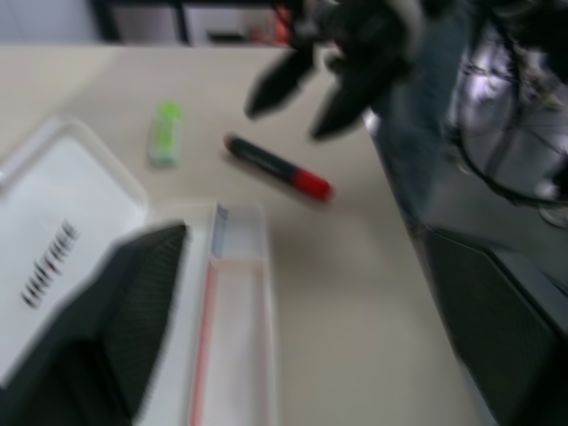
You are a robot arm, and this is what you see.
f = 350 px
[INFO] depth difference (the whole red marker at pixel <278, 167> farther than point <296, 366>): 5.1 inches
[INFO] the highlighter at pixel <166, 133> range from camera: 14.3 inches
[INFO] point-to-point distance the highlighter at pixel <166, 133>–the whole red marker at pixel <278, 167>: 5.2 inches
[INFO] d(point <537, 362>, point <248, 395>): 5.6 inches
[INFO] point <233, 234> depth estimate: 10.3 inches
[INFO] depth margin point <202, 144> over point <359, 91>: 7.0 inches
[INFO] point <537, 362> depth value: 2.4 inches
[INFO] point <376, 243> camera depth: 10.6 inches
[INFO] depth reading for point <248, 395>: 6.8 inches
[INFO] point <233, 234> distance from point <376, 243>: 4.3 inches
